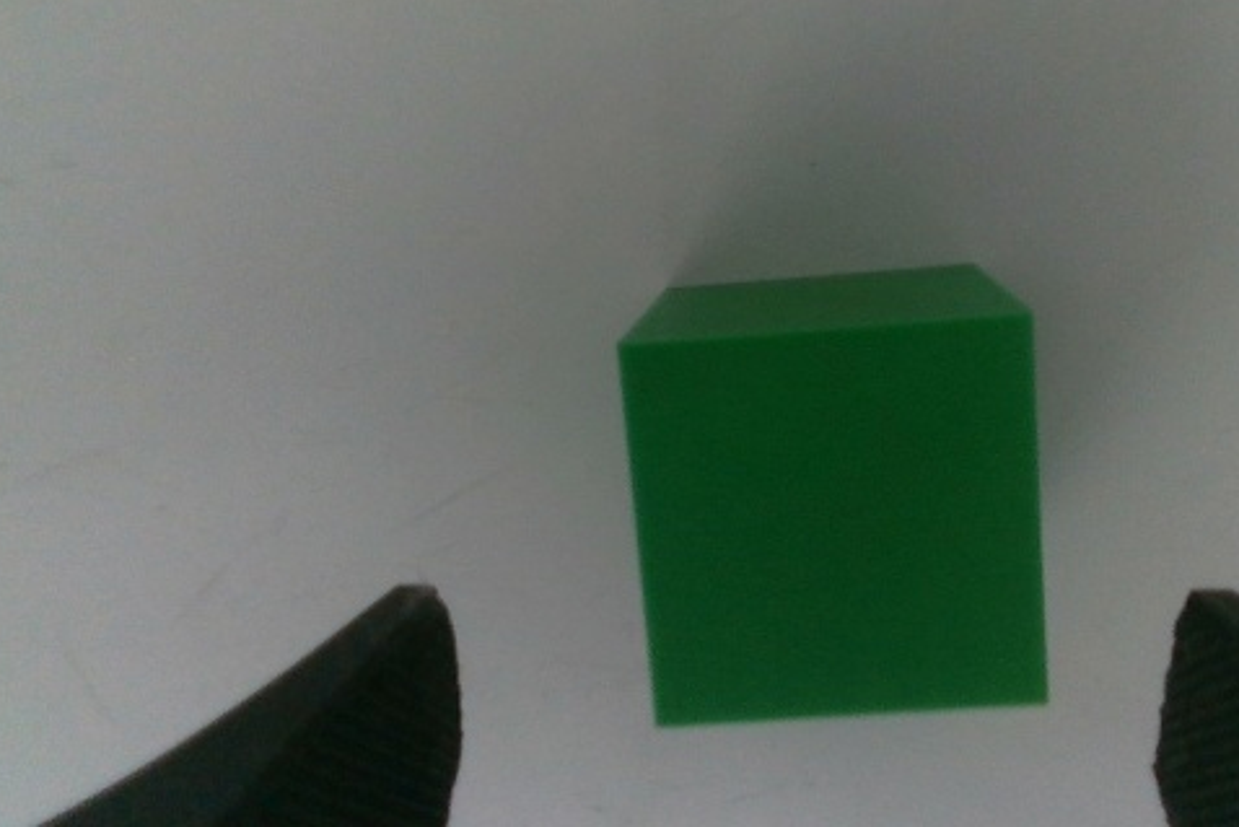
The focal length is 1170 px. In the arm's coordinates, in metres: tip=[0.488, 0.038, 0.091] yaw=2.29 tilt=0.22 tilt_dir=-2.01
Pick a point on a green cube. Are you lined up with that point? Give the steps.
Green cube: pixel (830, 390)
Spot straight below the gripper: (820, 587)
Offset right in the image: about 0.000 m
Offset up in the image: about 0.025 m
Image right, in the arm's axes = (cos(yaw), sin(yaw)) = (cos(2.29), sin(2.29)) = (-0.659, 0.752)
Image up, in the arm's axes = (-sin(yaw), cos(yaw)) = (-0.752, -0.659)
Move = offset right * image right + offset up * image up = 0.000 * (-0.659, 0.752) + 0.025 * (-0.752, -0.659) = (-0.019, -0.016) m
New position = tip + move = (0.488, 0.038) + (-0.019, -0.016) = (0.469, 0.022) m
Length of the move = sqrt((-0.019)^2 + (-0.016)^2) = 0.025 m
Lined up (within 0.02 m)? 0.025 >= 0.02, so no
